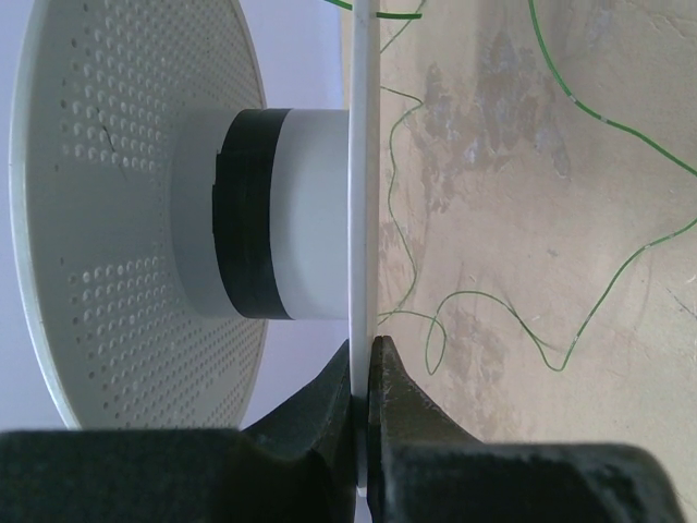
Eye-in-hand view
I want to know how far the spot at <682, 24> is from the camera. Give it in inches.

about 8.3 in

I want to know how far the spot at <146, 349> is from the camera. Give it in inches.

about 5.2 in

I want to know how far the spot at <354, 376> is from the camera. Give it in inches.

about 4.0 in

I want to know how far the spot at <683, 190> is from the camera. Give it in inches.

about 8.8 in

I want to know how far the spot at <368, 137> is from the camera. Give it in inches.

about 3.6 in

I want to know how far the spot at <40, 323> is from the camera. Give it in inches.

about 3.8 in

